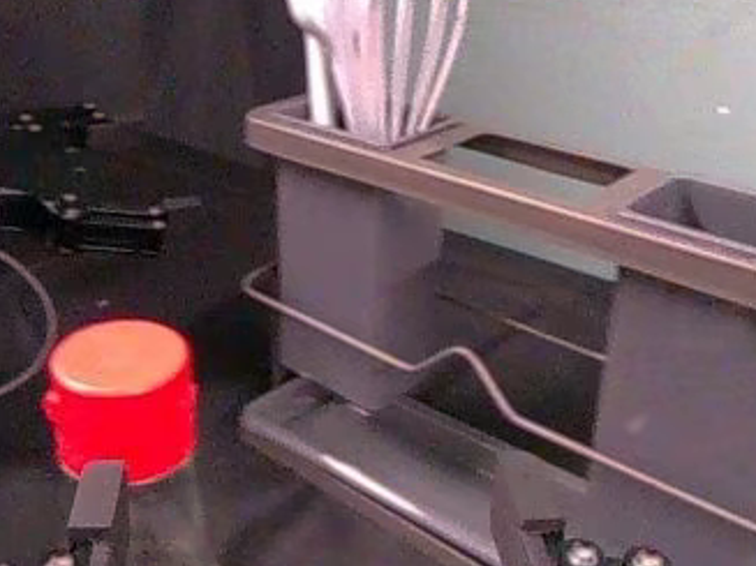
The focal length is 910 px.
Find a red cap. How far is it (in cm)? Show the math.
Location: (123, 393)
Edge pixels: (45, 400), (195, 400)
Size in pixels = 195 - 45 = 150 px
True size ~ 3.0 cm
Depth = focal length * true size / size in pixels = 910 * 3.0 / 150 = 18.2 cm
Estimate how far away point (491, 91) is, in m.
0.94
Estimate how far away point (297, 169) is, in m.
0.38
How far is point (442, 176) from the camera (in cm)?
31.7
